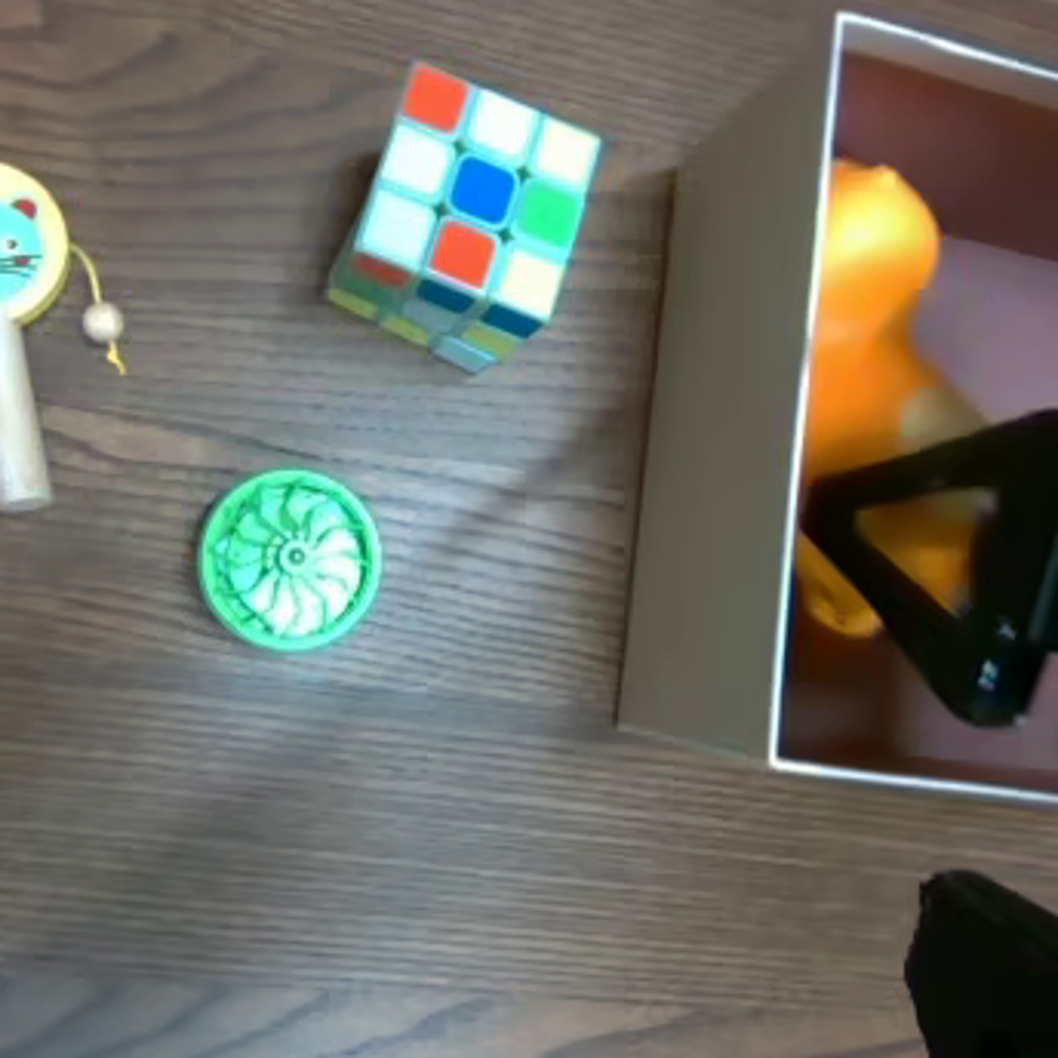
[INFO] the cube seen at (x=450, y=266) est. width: 5.6 cm
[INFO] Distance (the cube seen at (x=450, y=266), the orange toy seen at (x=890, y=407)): 13.2 cm
